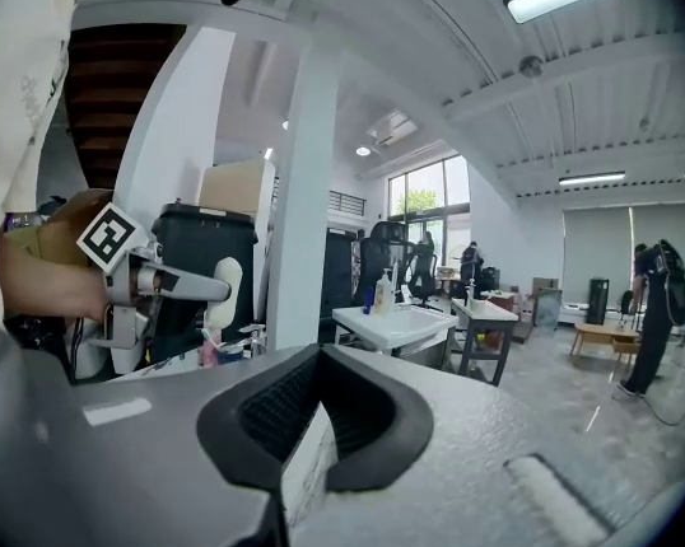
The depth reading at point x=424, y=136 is 16 ft.
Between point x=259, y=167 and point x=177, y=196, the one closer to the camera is point x=177, y=196.
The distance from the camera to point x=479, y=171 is 8 ft.
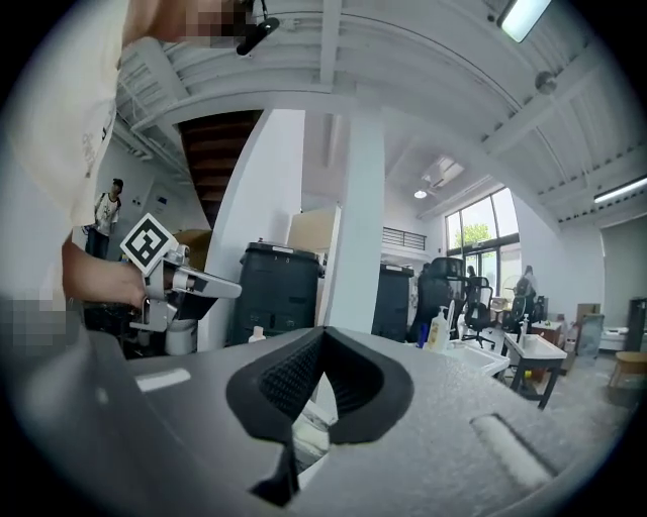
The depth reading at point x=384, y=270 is 3 ft.
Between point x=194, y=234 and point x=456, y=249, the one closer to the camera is point x=194, y=234.
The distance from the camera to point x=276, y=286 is 3 ft.
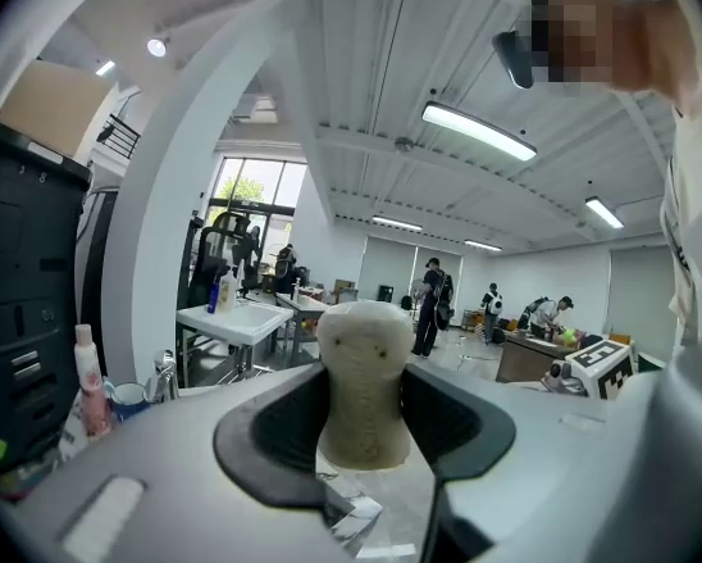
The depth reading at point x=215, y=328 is 3 ft.
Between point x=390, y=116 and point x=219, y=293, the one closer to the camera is point x=219, y=293.
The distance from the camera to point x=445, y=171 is 7 ft.
